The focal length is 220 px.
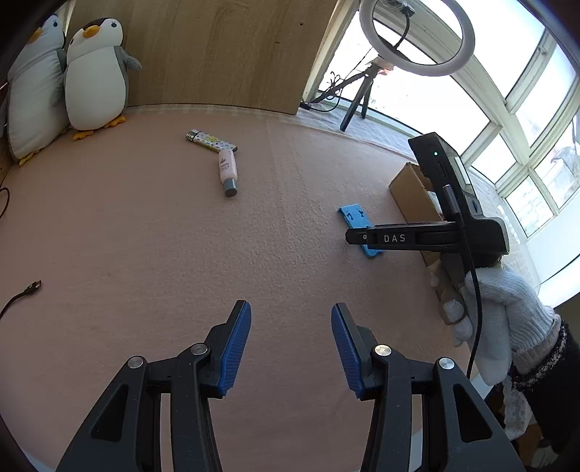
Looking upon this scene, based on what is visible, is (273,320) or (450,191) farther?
(273,320)

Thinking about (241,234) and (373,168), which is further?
(373,168)

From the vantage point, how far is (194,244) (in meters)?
0.201

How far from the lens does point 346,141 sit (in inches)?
16.45

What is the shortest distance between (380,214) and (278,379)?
0.268 meters

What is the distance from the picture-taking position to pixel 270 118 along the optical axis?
0.380m

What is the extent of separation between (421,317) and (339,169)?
0.258 m

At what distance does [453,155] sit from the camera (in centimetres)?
14.6

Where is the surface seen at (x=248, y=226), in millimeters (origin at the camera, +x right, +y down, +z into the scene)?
(-46, -23, 232)

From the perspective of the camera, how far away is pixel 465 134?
692 millimetres

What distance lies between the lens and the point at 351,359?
0.075m

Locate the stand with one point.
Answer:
[357, 225]

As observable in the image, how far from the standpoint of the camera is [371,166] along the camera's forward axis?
39.1cm

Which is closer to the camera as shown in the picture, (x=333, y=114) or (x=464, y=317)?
(x=464, y=317)

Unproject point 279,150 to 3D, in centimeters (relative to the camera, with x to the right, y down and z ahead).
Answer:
(-1.9, -15.1, 32.2)

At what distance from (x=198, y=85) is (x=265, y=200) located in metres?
0.294

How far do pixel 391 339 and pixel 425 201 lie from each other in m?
0.209

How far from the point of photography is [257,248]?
0.221 meters
